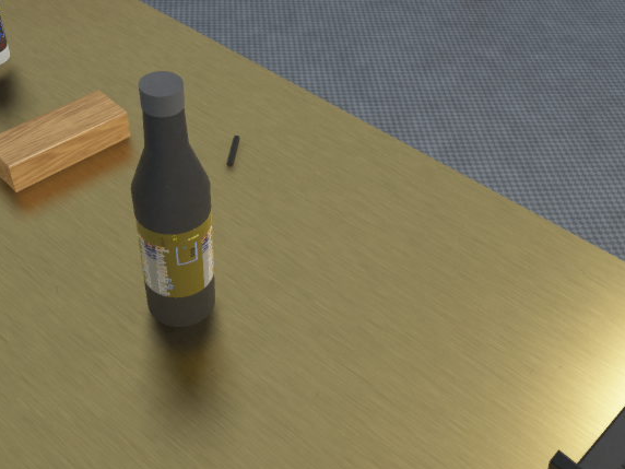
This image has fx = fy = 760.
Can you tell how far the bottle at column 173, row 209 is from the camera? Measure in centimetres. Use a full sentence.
From the viewpoint of this photo, the bottle at column 173, row 209 is 56.2 cm away.
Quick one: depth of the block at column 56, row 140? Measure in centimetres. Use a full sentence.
From the lens, the block at column 56, row 140 is about 77.1 cm away.
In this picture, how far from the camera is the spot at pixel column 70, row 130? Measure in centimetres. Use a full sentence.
The distance from the camera to the spot at pixel column 70, row 130 is 78.3 cm.
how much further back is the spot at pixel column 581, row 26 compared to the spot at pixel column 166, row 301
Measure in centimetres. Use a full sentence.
From the camera, the spot at pixel column 581, row 26 is more distant than the spot at pixel column 166, row 301 by 184.7 cm.
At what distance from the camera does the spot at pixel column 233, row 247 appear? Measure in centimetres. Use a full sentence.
The camera sees the spot at pixel column 233, row 247 at a depth of 73.0 cm.
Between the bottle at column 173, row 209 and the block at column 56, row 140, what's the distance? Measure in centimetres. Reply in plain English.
Straight-line distance, the bottle at column 173, row 209 to the block at column 56, row 140: 27.2 cm.
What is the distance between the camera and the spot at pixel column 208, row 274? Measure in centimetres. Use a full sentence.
Looking through the camera, the spot at pixel column 208, row 274 is about 63.7 cm away.
